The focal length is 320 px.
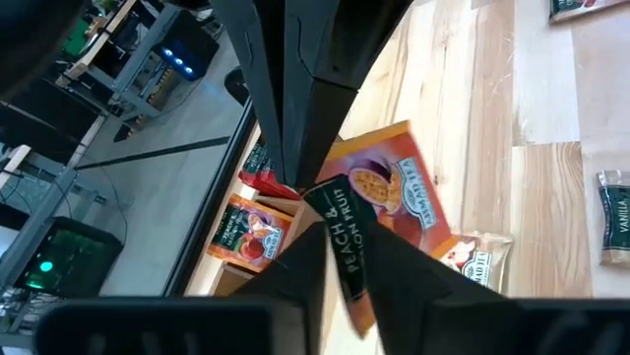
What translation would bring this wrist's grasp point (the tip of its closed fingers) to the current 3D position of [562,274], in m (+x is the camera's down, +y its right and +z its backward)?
(0.041, 0.145, -0.090)

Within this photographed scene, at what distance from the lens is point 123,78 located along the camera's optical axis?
2952 mm

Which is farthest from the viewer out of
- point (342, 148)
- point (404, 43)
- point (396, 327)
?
point (404, 43)

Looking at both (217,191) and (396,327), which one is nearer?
(396,327)

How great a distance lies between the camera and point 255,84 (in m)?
0.098

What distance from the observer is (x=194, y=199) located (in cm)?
214.7

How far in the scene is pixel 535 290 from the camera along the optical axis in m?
0.204

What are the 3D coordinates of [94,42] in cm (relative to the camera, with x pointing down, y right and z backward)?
(-118.6, -191.7, -272.4)

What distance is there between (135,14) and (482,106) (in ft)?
11.794

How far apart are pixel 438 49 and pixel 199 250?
389mm

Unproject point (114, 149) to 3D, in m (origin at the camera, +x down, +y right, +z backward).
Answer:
(-0.362, -2.363, -3.696)

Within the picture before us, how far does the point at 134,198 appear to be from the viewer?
8.860ft

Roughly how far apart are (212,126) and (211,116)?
15.7cm

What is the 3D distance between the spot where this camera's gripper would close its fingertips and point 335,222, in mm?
6

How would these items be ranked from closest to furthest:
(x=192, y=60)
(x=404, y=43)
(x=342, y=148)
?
(x=342, y=148) < (x=404, y=43) < (x=192, y=60)

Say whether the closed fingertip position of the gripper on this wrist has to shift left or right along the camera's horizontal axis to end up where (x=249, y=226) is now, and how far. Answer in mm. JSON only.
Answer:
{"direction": "left", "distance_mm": 78}

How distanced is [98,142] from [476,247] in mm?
4508

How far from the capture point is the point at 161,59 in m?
3.194

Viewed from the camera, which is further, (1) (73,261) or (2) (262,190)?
(1) (73,261)

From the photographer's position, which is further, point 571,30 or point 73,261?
point 73,261

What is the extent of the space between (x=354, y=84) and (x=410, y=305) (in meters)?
0.065

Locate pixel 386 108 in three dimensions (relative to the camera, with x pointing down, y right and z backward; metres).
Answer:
(-0.081, 0.079, -0.362)

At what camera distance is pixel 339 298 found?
282 millimetres

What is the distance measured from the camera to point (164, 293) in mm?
403

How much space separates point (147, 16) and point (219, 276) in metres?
3.544

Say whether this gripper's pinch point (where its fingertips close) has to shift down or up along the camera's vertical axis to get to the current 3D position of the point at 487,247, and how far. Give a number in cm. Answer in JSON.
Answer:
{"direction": "down", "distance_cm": 2.9}

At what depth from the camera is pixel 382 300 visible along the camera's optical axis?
0.081 meters
